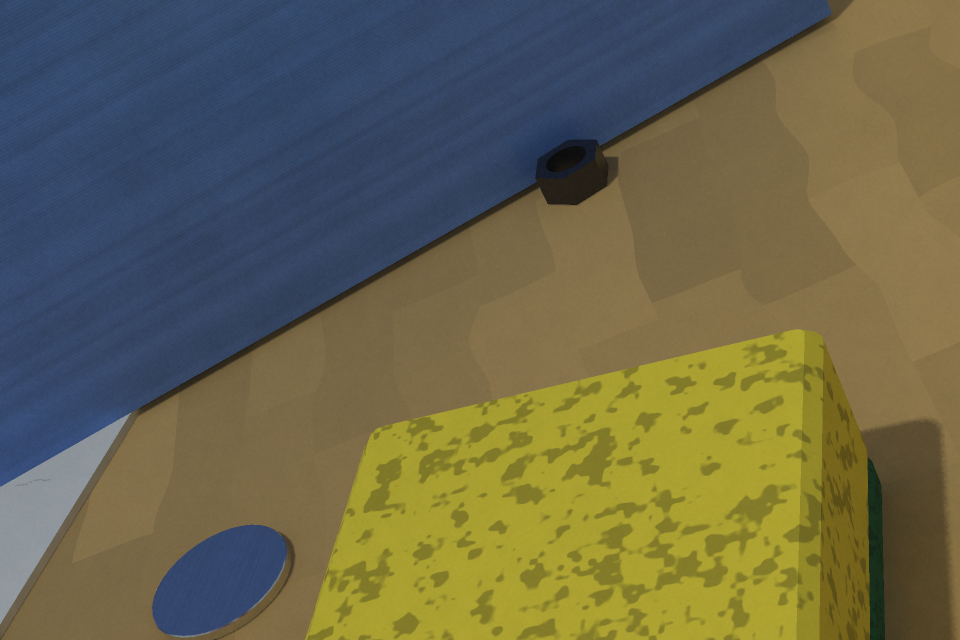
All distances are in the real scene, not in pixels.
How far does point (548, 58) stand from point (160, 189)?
80 millimetres

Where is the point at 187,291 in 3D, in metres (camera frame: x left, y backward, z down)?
(0.058, -0.356, -0.006)

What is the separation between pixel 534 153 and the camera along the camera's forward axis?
367 millimetres

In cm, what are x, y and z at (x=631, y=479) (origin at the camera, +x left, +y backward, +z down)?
(-2.0, -23.5, 2.1)

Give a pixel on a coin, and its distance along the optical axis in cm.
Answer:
(221, 583), 30.5 cm

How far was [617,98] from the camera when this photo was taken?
1.204 feet

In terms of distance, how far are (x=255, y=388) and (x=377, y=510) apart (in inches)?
4.20

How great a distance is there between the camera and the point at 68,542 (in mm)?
339

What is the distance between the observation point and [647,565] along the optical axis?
221 millimetres

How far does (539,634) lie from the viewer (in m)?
0.219

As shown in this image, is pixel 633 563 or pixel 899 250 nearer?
pixel 633 563

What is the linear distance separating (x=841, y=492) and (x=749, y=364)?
0.073 feet

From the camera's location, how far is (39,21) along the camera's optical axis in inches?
12.80

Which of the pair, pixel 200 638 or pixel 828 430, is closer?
pixel 828 430

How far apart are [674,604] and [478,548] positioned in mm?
33

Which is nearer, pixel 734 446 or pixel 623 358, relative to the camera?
pixel 734 446

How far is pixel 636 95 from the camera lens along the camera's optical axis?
1.208 feet

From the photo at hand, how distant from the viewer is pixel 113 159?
1.117ft
